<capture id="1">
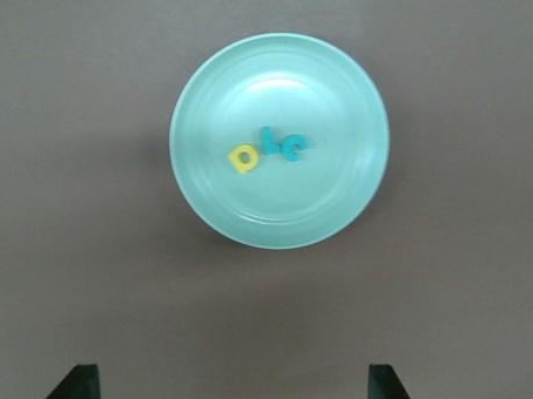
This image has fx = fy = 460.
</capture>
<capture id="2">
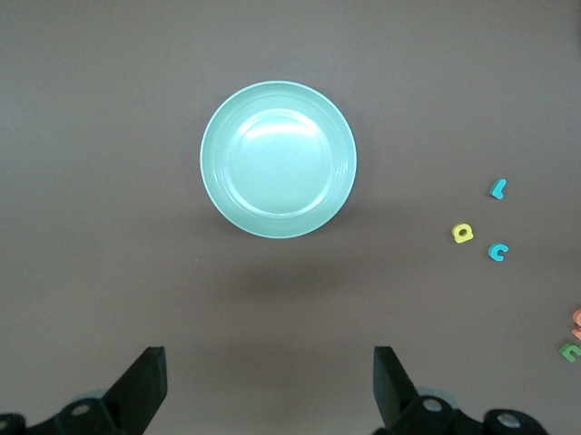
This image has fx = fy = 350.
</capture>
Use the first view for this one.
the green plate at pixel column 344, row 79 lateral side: right
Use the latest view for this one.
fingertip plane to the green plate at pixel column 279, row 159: 312 mm
